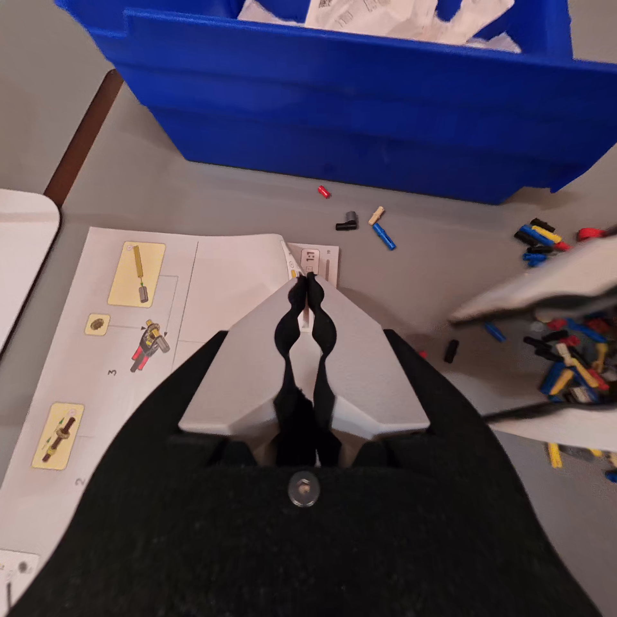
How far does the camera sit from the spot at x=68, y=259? 19.9 centimetres from the camera.
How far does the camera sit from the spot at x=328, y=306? 10.9 centimetres from the camera.
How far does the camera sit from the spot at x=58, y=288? 19.3 centimetres from the camera.
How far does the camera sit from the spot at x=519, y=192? 21.2 centimetres from the camera.
